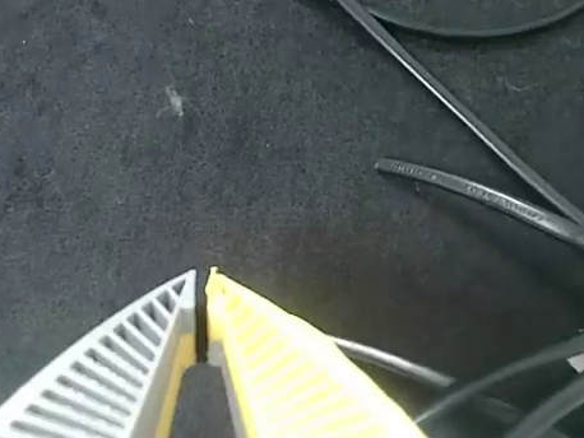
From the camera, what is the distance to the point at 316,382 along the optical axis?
0.10 meters

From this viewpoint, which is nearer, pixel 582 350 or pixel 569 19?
pixel 582 350

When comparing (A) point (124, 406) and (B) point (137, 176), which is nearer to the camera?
(A) point (124, 406)

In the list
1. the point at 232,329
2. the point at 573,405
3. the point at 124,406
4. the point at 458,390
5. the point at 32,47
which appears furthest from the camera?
the point at 32,47

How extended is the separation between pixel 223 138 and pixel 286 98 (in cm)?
2.3

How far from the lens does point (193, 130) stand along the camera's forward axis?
0.18 m

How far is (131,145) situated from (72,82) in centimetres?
3.0

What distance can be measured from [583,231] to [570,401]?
42 millimetres

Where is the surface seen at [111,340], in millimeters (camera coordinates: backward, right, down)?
(-102, -32, 22)

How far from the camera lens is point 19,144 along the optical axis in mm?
176

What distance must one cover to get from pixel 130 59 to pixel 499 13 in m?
0.11

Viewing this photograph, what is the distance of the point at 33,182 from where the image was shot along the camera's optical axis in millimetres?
175

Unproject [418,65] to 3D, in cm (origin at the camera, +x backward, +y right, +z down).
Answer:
(-17.7, 3.8, -4.6)

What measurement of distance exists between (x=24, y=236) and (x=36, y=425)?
0.348 ft

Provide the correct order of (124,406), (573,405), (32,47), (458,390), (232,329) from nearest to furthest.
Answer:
(124,406) < (232,329) < (573,405) < (458,390) < (32,47)

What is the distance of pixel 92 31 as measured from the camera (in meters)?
0.18

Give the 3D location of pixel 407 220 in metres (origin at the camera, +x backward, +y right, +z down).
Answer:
(-0.171, 0.033, 0.000)

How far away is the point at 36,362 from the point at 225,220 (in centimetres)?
7.0

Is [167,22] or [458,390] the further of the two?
[167,22]

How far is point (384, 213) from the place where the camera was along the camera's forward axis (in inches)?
6.76

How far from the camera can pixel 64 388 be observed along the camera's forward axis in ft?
0.29

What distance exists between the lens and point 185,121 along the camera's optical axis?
17.6 centimetres

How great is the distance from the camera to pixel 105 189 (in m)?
0.17
